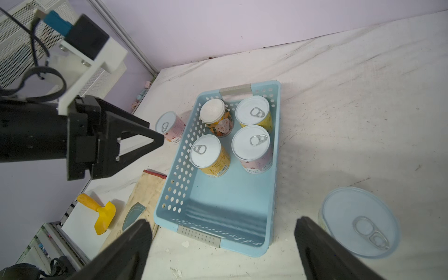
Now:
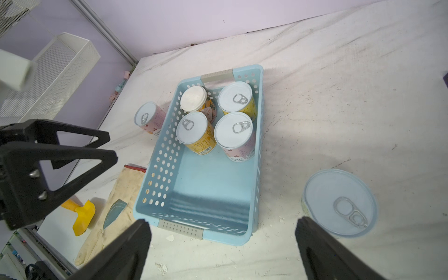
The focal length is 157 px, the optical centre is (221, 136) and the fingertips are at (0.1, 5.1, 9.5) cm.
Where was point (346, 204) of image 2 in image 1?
[366, 224]
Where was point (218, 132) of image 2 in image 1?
[235, 144]
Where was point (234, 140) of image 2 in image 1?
[251, 152]
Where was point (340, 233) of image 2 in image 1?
[359, 253]
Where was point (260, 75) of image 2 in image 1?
[278, 91]
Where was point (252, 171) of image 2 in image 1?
[268, 184]
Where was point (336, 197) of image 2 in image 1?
[355, 216]
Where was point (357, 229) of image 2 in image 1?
[378, 250]
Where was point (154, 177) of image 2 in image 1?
[173, 184]
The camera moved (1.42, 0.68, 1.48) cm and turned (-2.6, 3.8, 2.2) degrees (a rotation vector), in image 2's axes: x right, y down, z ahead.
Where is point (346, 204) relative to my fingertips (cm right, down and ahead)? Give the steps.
Same point in image 1: (366, 224)
Lens distortion: small
Corrected for the turn = (366, 224) rotated by (2.6, -3.8, -2.2) degrees = (348, 205)
Disparity in x = 348 - 346 = 2 px, too small to triangulate
Depth by eye ≈ 19.0 cm
Right of the camera ≈ 15.2 cm
Down from the camera ≈ 7.7 cm
Offset = (right, down, depth) - fingertips = (15.2, 7.7, 19.0) - (0.1, 5.1, 9.5) = (15.1, 2.6, 9.5) cm
Between the fingers? no
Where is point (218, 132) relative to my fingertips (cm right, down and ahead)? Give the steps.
Same point in image 1: (235, 144)
Lens distortion: small
Corrected for the turn = (235, 144) rotated by (2.6, -3.8, -2.2) degrees = (225, 137)
Disparity in x = 225 - 218 = 7 px, too small to triangulate
Depth by eye ≈ 30.4 cm
Right of the camera = (x - centre x) * depth / focal length = (218 - 221) * 30.4 / 157 = -0.6 cm
Down from the camera = (y - centre y) * depth / focal length = (132 - 136) * 30.4 / 157 = -0.8 cm
Offset = (right, down, depth) - fingertips = (-0.6, -0.8, 30.4) - (0.1, 5.1, 9.5) = (-0.7, -5.9, 20.9) cm
Between the fingers? no
